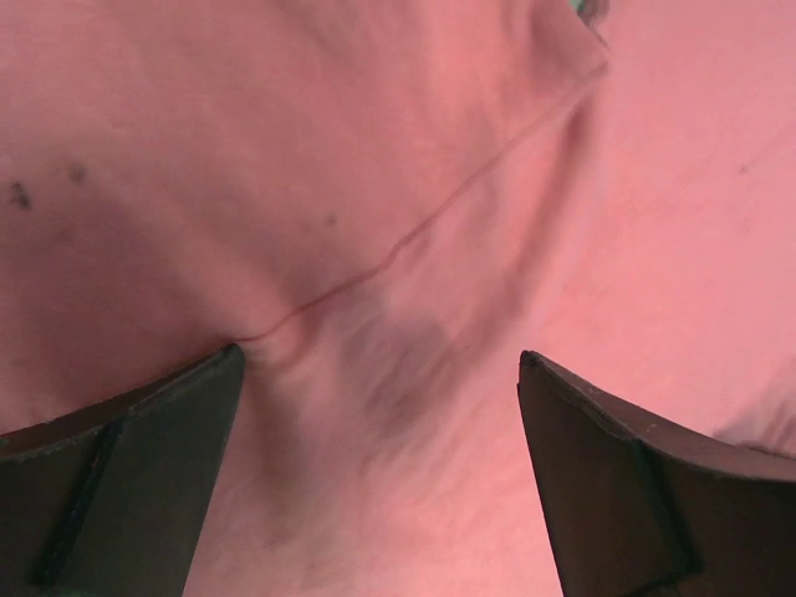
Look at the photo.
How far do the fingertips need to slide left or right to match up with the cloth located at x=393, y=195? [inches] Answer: 0.2 inches to the right
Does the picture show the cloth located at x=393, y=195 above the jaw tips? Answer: yes
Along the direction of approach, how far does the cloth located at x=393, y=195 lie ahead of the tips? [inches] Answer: 1.8 inches
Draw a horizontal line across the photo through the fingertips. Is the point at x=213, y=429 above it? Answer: no
